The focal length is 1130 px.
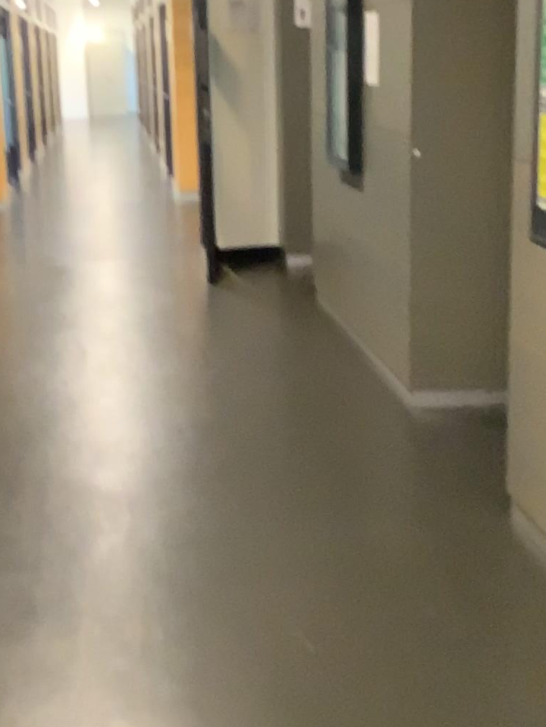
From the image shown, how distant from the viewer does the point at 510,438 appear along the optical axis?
11.5 feet

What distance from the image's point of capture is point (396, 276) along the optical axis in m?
4.57

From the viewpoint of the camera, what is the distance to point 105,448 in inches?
167

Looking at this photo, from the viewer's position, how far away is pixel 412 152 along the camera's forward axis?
14.3 feet

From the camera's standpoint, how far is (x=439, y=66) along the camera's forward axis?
427 centimetres

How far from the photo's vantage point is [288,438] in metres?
4.33

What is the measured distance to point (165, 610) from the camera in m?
3.01

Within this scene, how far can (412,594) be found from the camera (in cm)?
309

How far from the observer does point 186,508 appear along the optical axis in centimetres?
369

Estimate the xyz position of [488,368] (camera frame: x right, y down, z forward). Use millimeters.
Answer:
(843, 15, 4542)
